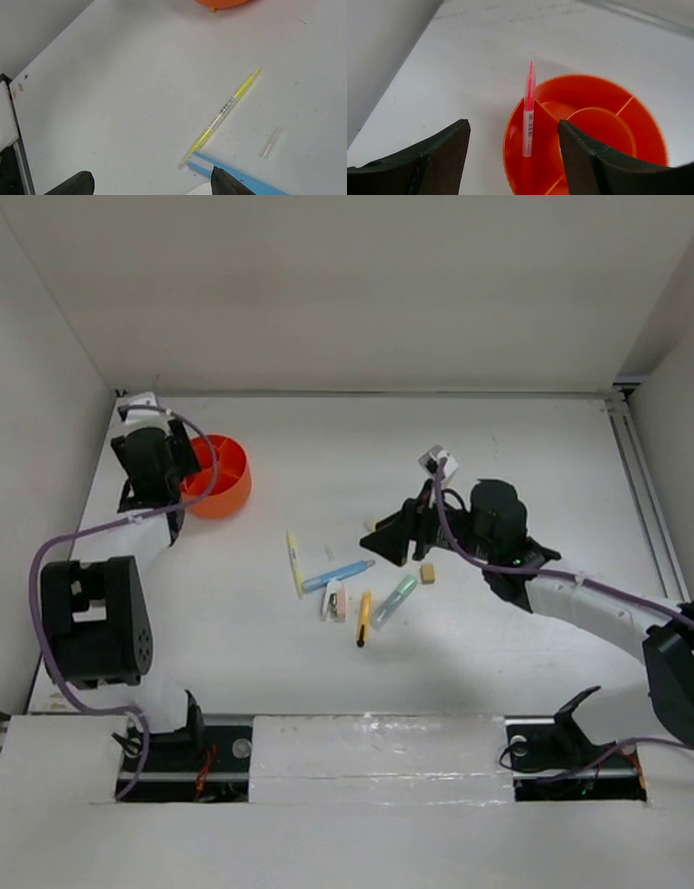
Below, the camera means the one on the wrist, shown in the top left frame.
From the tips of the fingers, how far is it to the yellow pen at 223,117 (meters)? approximately 0.231 meters
